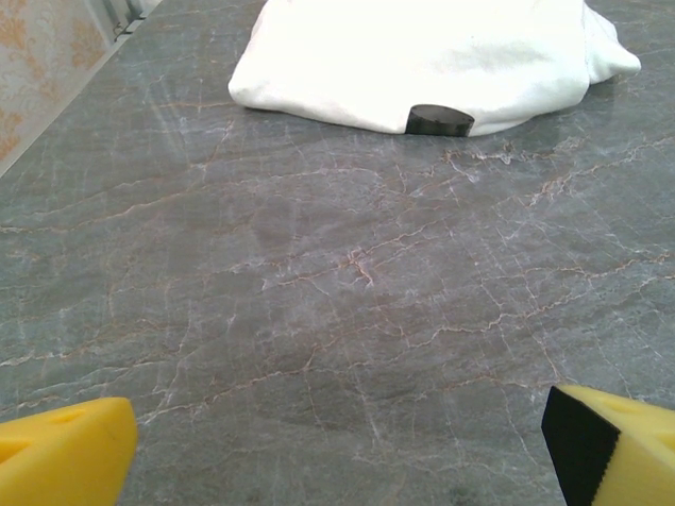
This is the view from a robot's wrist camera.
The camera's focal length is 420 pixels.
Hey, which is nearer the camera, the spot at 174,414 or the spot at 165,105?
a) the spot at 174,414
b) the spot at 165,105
a)
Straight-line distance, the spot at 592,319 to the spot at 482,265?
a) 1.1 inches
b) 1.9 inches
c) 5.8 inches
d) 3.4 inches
b)
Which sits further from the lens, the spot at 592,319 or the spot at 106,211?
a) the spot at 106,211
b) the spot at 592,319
a)
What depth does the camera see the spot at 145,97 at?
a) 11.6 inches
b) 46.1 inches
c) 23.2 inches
a)
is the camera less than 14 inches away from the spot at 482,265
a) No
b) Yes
b)
